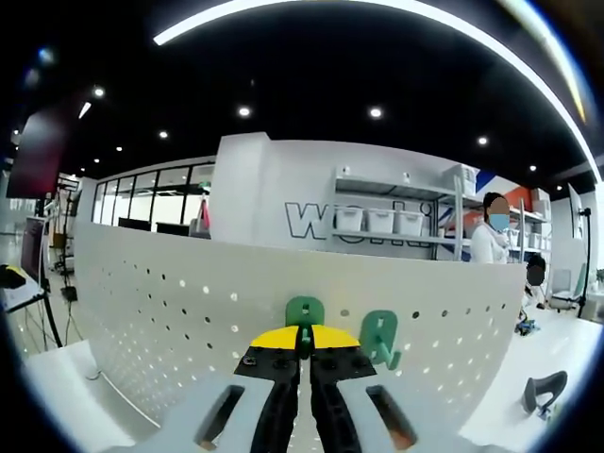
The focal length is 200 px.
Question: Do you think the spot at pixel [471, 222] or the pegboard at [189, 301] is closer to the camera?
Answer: The pegboard at [189, 301] is nearer the lens.

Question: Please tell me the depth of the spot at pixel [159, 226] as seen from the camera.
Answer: Roughly 10.6 ft from the viewpoint.

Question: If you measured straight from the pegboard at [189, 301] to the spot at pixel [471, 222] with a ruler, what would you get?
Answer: The distance is about 10.8 ft.

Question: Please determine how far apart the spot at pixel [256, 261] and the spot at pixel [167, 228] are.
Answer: I'd say 13.1 ft.

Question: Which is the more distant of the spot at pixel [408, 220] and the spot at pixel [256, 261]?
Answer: The spot at pixel [408, 220] is further.

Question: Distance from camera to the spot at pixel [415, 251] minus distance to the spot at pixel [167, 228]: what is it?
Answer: I'd say -2.5 ft.

